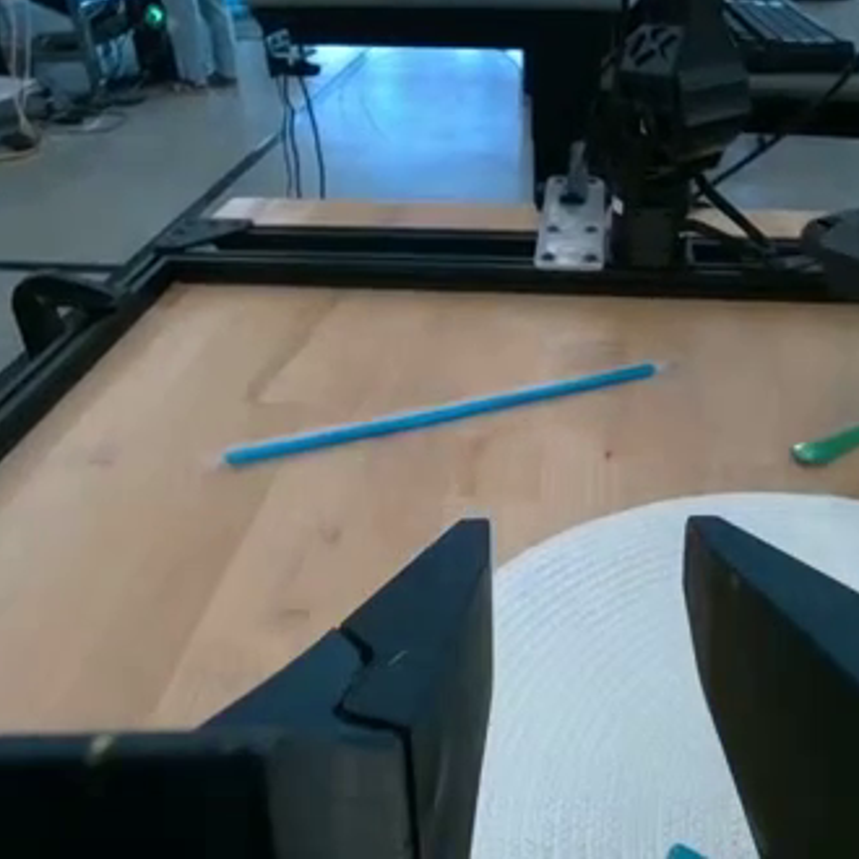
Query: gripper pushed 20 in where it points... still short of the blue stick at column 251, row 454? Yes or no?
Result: No.
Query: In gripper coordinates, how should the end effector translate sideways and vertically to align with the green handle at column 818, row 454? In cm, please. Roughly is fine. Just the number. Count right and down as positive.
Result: 16, 13
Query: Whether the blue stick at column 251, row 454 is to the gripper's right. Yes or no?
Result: No.
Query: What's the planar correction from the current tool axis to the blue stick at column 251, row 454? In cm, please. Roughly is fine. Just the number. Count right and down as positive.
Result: -15, 13
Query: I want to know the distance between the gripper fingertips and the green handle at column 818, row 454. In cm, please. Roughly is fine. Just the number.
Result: 38
